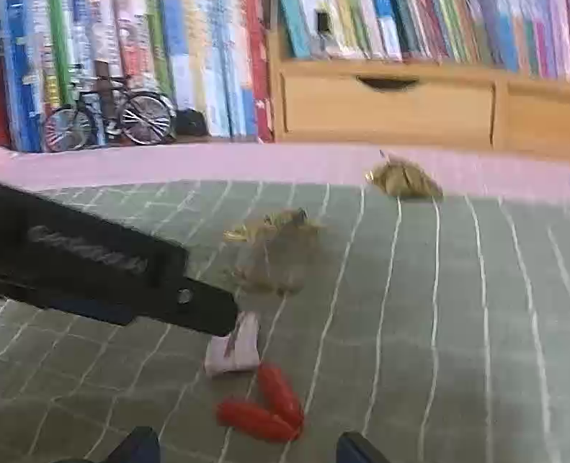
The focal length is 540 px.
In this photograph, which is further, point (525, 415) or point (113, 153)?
point (113, 153)

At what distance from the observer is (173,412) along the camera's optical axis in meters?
0.232

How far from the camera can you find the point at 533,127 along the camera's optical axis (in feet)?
1.772

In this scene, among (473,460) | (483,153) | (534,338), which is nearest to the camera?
(473,460)

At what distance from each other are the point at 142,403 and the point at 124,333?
0.061m

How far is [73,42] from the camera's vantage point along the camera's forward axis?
2.033 ft

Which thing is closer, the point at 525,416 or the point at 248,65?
the point at 525,416

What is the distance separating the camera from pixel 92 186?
0.517 metres

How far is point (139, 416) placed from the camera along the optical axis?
229mm

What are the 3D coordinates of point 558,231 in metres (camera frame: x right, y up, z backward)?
(0.211, 0.006, -0.380)

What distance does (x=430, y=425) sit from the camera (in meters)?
0.217

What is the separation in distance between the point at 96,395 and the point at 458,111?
1.553 ft

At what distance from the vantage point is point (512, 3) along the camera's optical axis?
0.505 metres

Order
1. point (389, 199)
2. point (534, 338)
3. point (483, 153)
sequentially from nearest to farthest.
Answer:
point (534, 338) → point (389, 199) → point (483, 153)

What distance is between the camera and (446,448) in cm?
20.4

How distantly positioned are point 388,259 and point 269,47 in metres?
0.330

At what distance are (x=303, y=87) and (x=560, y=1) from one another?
0.310 meters

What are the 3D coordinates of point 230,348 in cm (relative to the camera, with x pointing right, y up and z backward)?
(-2.8, -6.0, -27.0)

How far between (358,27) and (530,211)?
31.0 centimetres

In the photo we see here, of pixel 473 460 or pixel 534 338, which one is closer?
pixel 473 460

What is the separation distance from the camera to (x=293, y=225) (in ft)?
1.122

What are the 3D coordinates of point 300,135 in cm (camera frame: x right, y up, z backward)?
(1.8, 10.9, -60.6)

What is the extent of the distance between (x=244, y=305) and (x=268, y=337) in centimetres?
3.4
